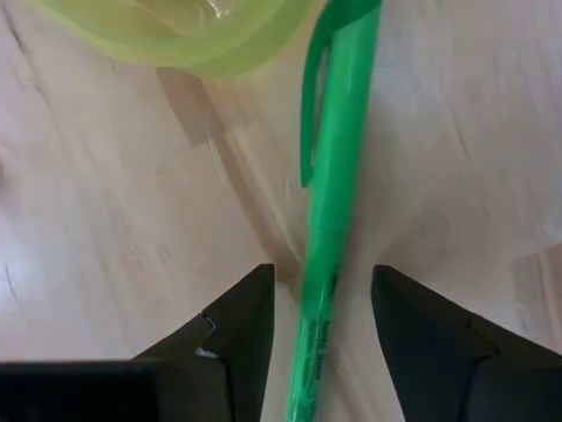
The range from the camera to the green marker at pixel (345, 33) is 9.2 cm.
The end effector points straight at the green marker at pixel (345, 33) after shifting 0.3 cm to the right and 6.6 cm up.
